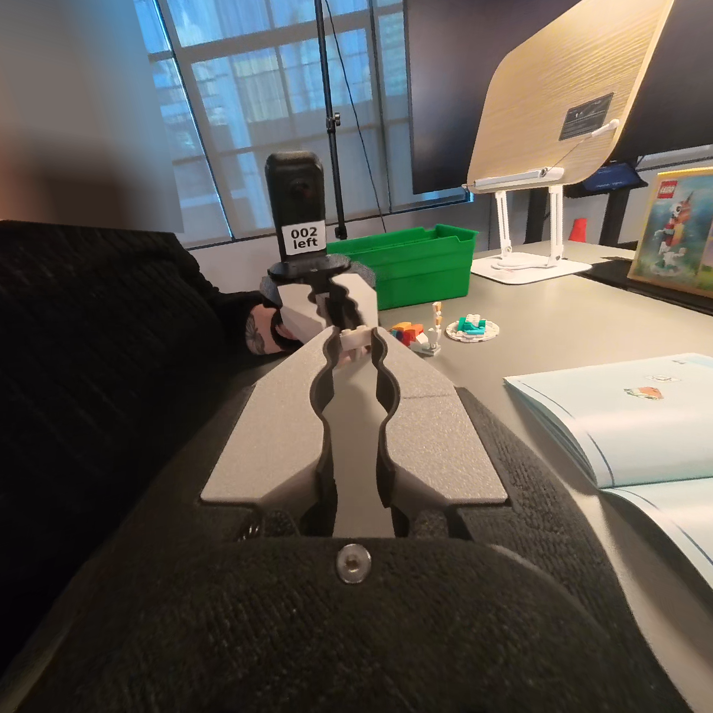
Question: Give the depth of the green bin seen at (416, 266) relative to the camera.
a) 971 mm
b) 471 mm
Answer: b

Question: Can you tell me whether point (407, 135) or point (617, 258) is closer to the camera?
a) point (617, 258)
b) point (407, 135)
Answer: a

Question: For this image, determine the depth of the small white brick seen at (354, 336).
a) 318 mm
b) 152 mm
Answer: b

